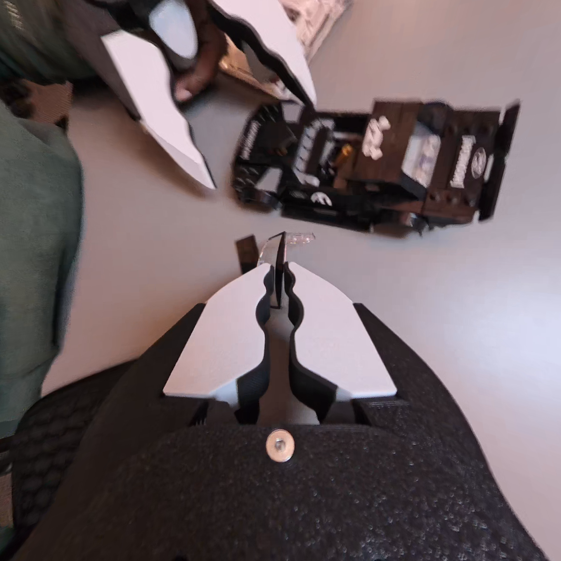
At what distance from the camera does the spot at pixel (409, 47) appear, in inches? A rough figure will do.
7 inches

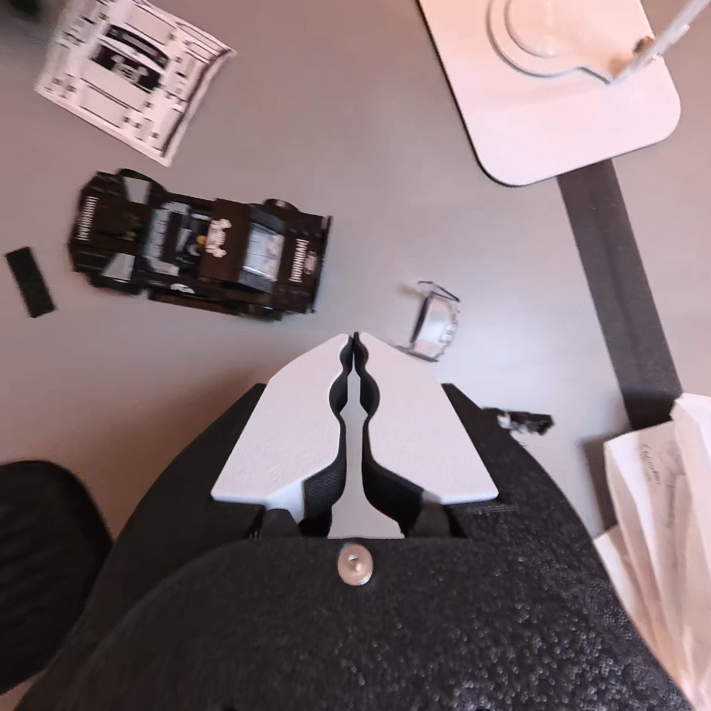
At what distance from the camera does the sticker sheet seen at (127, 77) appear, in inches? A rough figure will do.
8 inches

